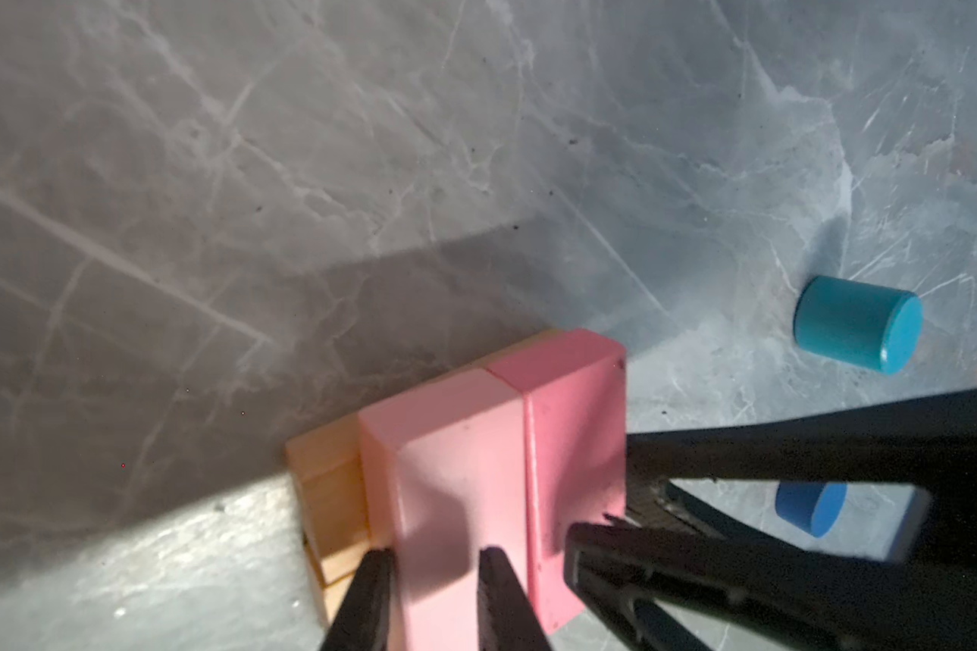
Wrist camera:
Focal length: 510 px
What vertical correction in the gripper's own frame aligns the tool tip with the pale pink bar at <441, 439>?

2.5 cm up.

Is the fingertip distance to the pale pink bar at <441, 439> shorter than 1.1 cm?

No.

